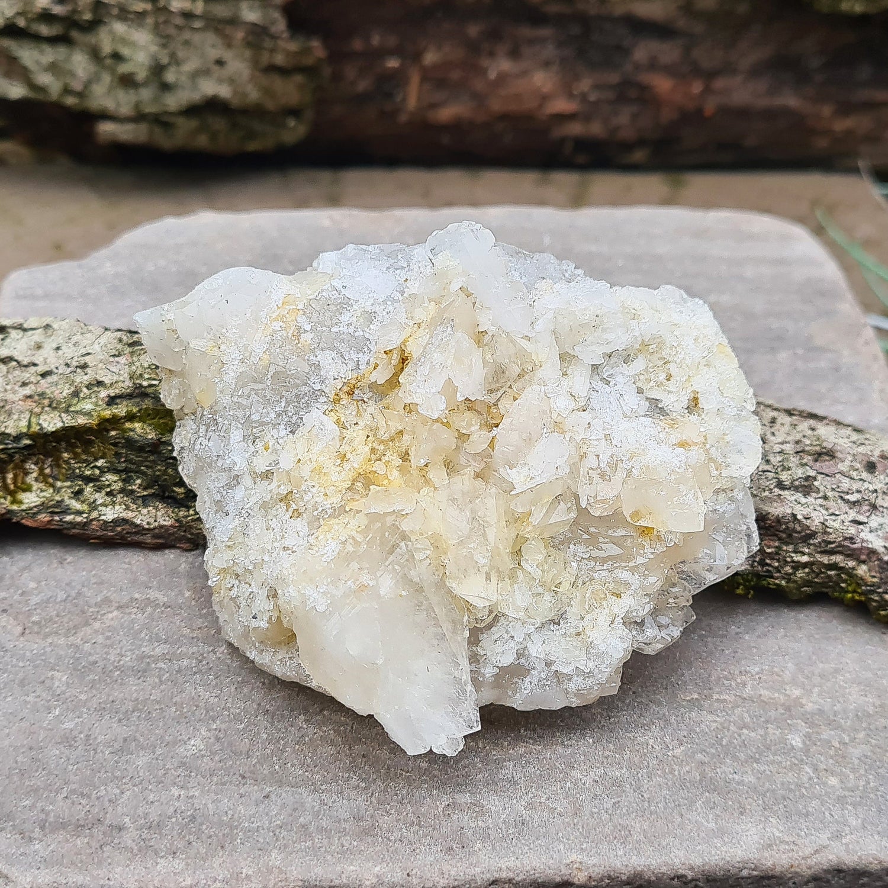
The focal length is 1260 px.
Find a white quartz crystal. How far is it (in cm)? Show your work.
Location: (456, 470)
Edges: (176, 435), (753, 515)
Size in the image = sqrt((753 - 176)^2 + (515 - 435)^2) = 583 px
True size: about 9.3 cm
Distance from the camera = focal length * true size / size in the image = 1260 * 9.3 / 583 = 20.1 cm
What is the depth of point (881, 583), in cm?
22.8
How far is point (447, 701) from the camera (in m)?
0.193
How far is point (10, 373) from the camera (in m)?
0.232
